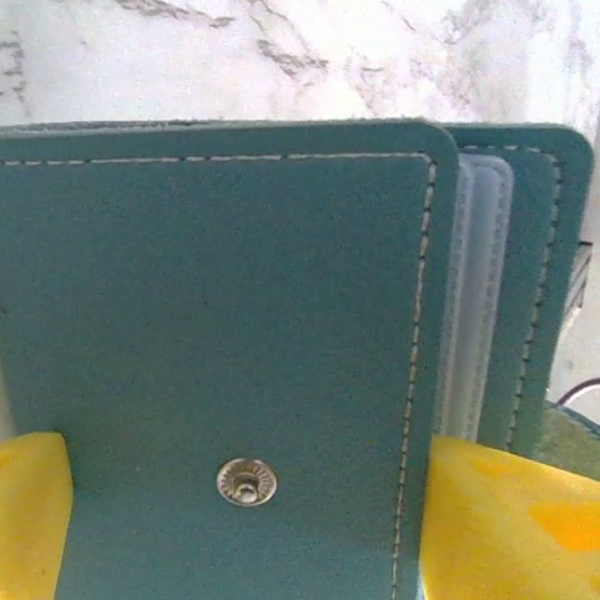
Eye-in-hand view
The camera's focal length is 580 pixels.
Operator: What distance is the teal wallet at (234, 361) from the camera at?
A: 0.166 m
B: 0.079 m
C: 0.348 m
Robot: B
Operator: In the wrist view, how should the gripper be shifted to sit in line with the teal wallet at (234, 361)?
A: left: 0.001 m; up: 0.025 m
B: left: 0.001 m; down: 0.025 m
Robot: A
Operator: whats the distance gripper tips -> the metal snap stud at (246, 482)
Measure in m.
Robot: 0.008 m
